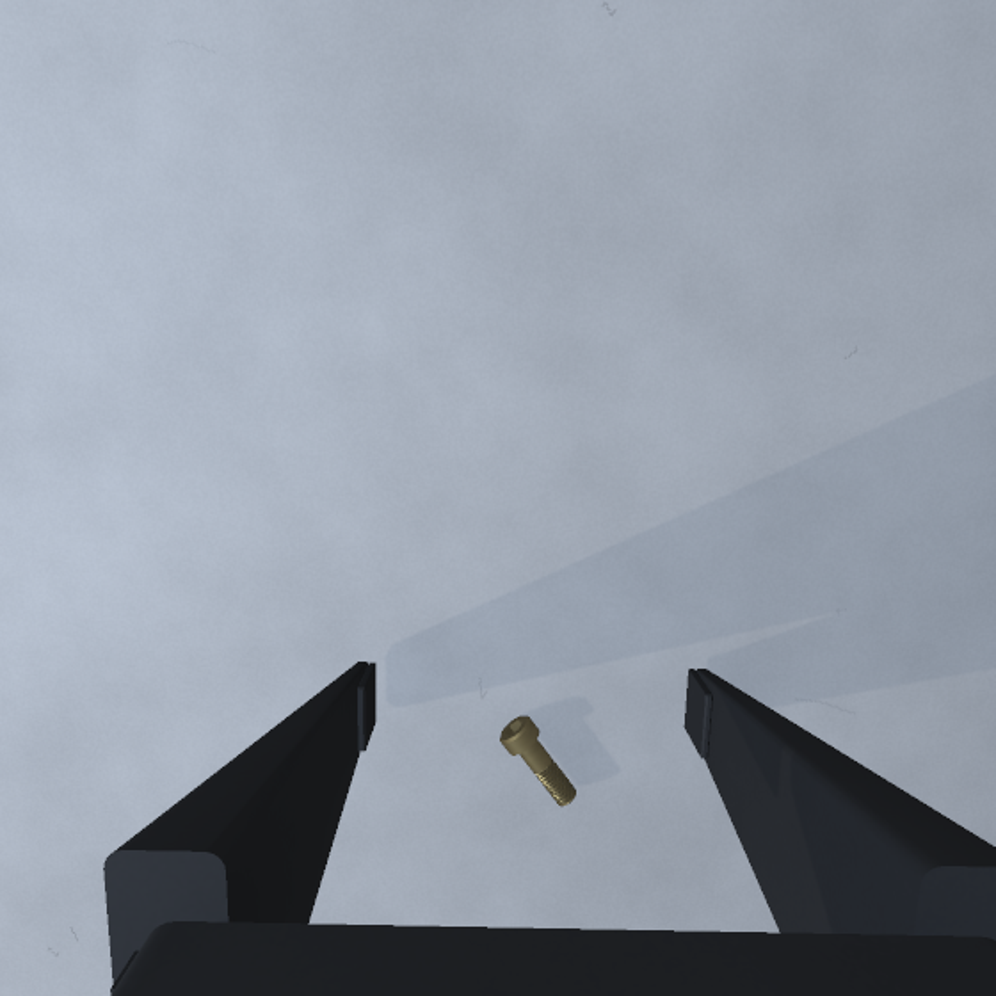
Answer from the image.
Per the wrist feed, pointing the jaws at the bolt needs a move down.
